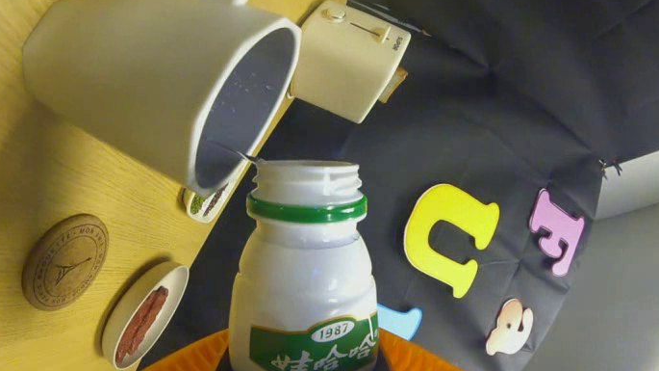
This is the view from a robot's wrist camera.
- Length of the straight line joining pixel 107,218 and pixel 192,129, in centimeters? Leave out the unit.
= 21.3
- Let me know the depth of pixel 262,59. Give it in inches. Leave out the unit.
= 5.3
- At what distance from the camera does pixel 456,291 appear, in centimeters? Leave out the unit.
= 83.7
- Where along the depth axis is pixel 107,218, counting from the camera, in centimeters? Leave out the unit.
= 22.3
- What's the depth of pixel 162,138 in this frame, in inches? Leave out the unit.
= 3.4
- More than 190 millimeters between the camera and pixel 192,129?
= No
